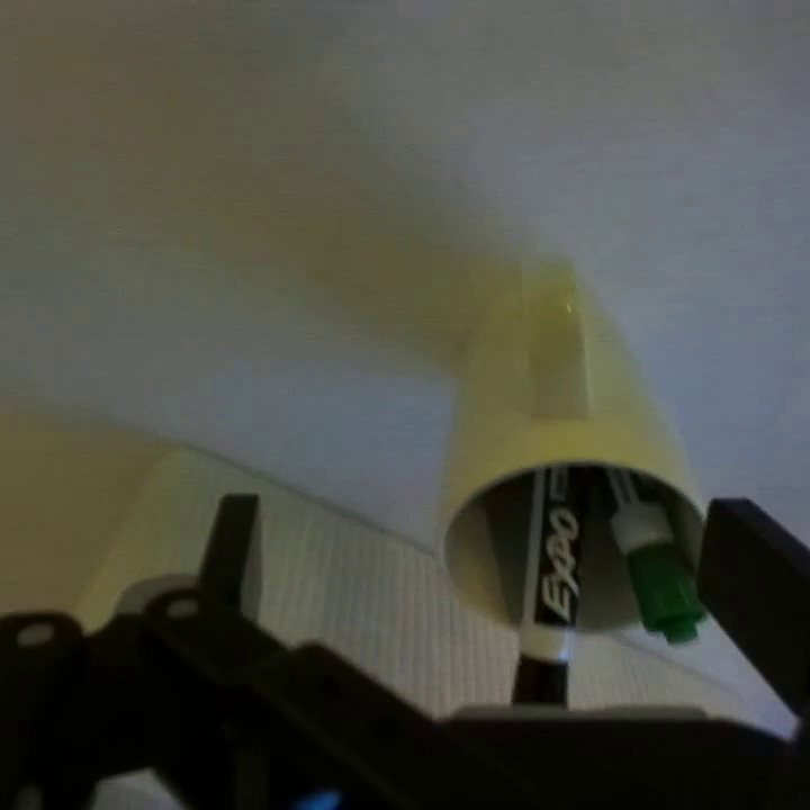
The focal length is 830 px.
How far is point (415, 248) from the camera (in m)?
0.306
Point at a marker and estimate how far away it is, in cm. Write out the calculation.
Position in the image: (561, 482)
Endpoints: (526, 582), (579, 588)
Apparent span = sqrt((579 - 526)^2 + (588 - 582)^2) = 53 px
Physical span ≈ 1.5 cm
Depth = focal length * physical span / apparent span = 830 * 1.5 / 53 = 23.5 cm
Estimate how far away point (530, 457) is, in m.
0.211
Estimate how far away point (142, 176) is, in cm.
30.1
